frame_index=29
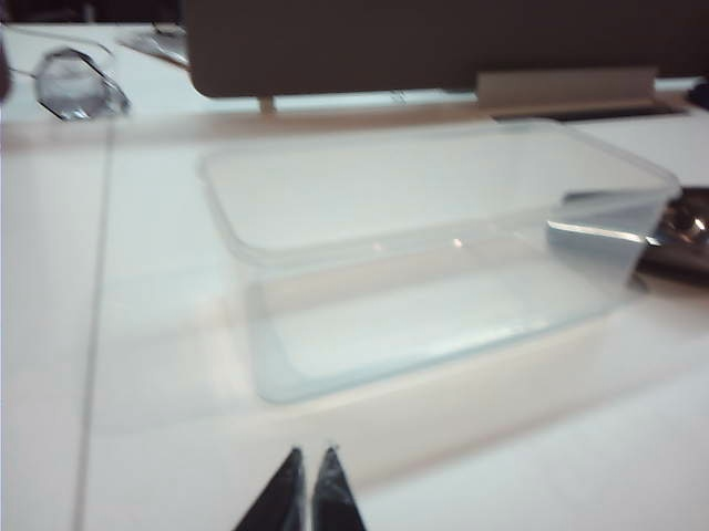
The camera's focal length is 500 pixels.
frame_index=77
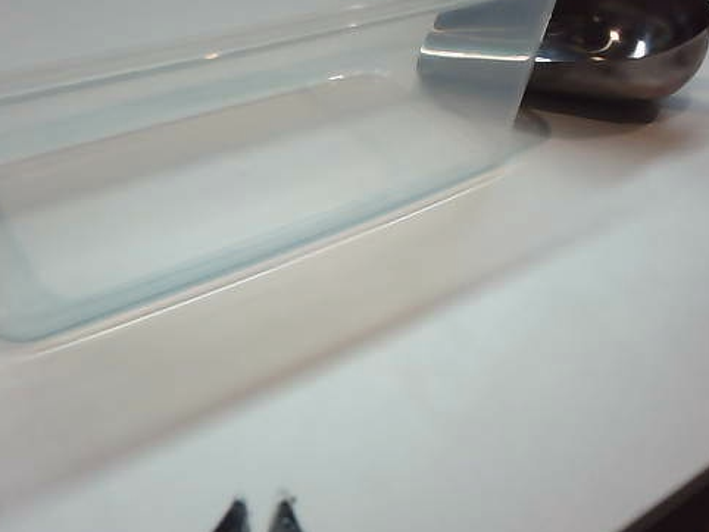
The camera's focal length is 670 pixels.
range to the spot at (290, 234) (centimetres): 30.6
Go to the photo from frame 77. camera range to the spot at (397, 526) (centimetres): 20.9
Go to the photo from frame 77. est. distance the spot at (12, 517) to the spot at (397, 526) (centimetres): 11.6
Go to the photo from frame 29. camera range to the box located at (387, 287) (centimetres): 37.9
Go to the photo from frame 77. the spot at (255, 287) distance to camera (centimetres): 27.9
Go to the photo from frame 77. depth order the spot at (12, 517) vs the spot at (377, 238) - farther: spot at (377, 238)
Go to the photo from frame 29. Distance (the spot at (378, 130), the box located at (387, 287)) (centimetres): 36.6
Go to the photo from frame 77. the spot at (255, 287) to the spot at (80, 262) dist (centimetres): 7.5
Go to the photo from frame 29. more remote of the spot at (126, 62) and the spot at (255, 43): spot at (126, 62)
